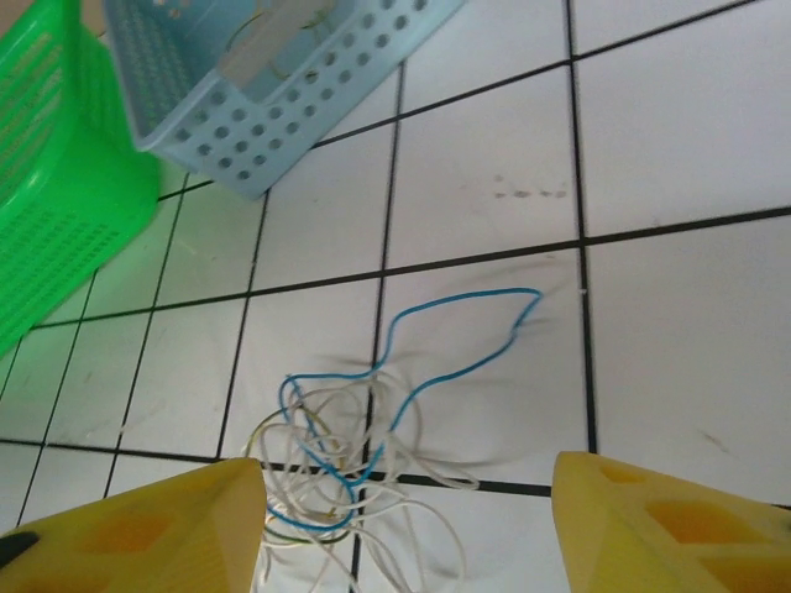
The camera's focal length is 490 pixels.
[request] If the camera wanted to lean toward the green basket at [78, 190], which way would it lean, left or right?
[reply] left
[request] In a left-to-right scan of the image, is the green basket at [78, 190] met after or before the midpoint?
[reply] before
